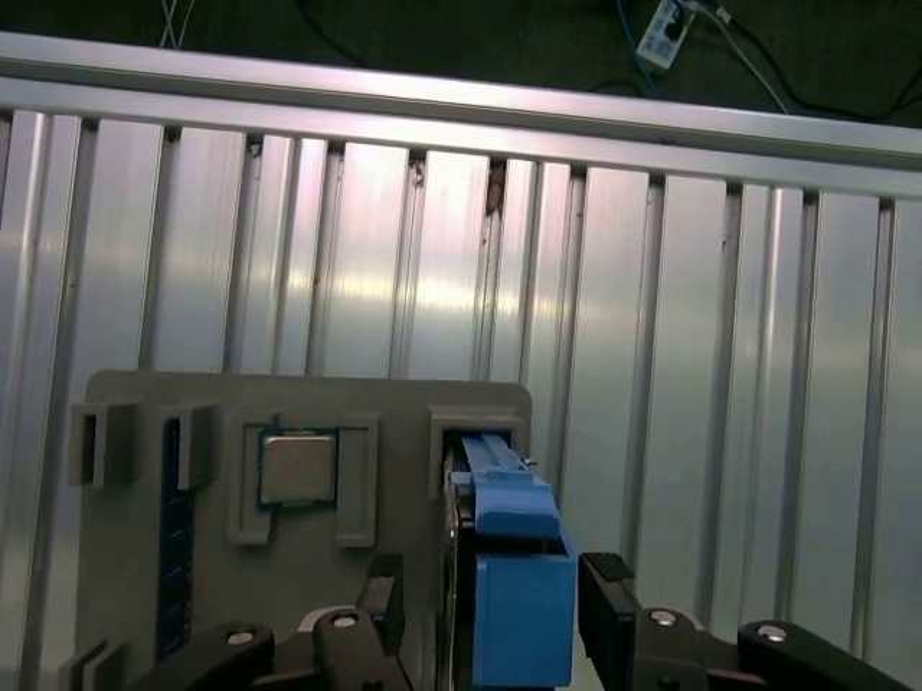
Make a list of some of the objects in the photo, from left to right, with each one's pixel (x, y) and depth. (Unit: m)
- square CPU chip: [297, 467]; 0.256 m
- blue plastic device: [525, 589]; 0.116 m
- white power strip: [654, 48]; 1.141 m

